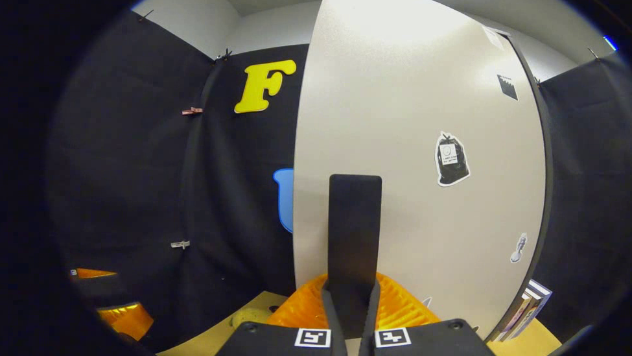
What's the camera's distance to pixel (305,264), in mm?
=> Approximately 164 millimetres.
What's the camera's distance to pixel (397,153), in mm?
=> Approximately 172 millimetres.
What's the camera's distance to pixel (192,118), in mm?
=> Approximately 942 millimetres.
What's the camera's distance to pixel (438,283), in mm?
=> Approximately 167 millimetres.
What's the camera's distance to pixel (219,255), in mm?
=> Approximately 855 millimetres.
